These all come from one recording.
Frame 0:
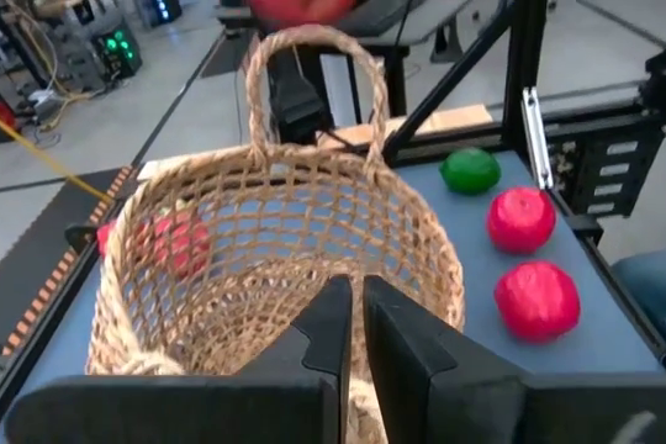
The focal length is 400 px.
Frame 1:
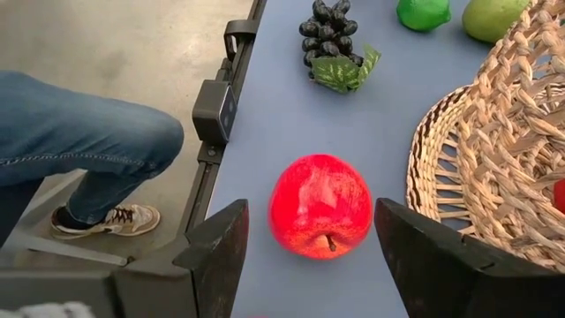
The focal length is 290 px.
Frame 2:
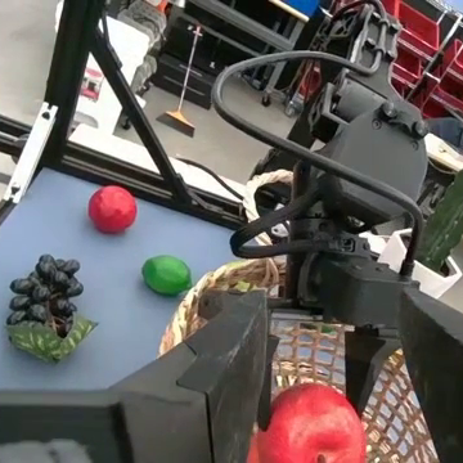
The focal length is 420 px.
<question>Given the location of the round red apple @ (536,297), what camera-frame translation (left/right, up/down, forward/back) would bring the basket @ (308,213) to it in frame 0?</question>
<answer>right by 22.7cm, down by 8.4cm and back by 7.9cm</answer>
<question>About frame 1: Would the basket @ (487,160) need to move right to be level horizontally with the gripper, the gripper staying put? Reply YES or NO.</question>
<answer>NO</answer>
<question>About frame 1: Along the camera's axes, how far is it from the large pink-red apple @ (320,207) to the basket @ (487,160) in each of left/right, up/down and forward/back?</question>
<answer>right by 11.4cm, up by 3.1cm and forward by 0.1cm</answer>
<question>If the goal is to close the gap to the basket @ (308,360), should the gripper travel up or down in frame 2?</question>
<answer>down</answer>
